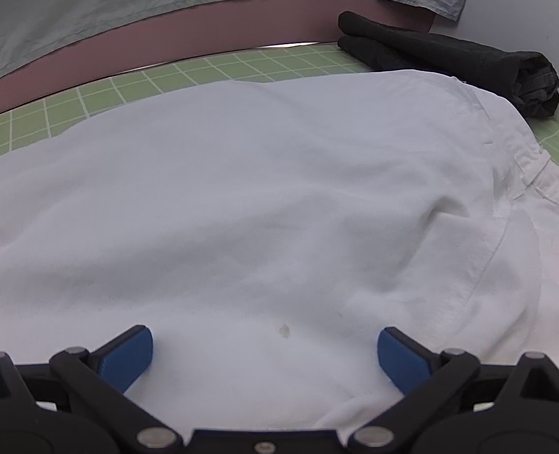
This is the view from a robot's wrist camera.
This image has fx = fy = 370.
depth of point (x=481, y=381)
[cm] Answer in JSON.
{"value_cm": 7.4}
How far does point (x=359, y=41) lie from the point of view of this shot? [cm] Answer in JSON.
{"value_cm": 43.3}
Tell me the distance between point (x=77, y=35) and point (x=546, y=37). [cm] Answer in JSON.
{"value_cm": 63.5}
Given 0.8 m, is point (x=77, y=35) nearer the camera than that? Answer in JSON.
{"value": true}
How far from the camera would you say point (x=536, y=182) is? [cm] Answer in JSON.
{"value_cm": 25.2}
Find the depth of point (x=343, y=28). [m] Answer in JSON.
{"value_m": 0.462}
